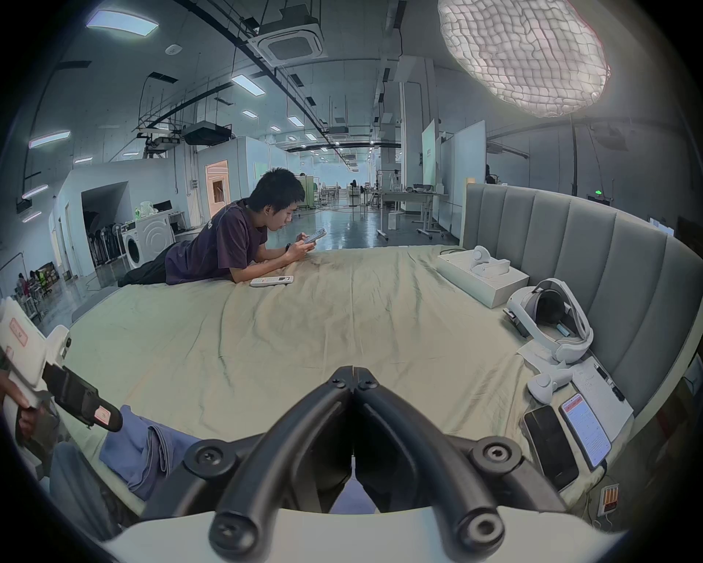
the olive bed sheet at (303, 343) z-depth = 0.422 meters
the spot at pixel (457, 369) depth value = 0.336 meters
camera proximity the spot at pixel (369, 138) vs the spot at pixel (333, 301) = the spot at pixel (333, 301)
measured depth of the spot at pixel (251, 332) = 0.452 meters
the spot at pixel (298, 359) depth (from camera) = 0.383 meters
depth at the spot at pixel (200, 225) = 5.854 meters
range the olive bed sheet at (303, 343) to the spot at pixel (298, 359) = 0.044 meters
